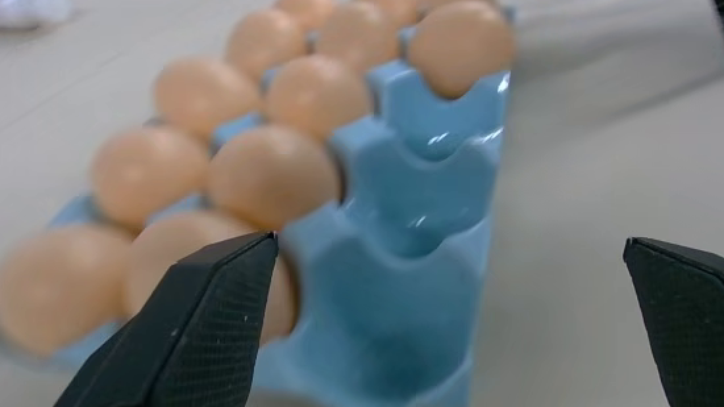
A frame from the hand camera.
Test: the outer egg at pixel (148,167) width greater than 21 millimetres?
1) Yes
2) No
1)
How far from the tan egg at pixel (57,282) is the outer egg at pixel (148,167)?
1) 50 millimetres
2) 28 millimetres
1)
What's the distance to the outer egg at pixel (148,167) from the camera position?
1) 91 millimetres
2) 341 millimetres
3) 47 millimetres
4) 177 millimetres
4)
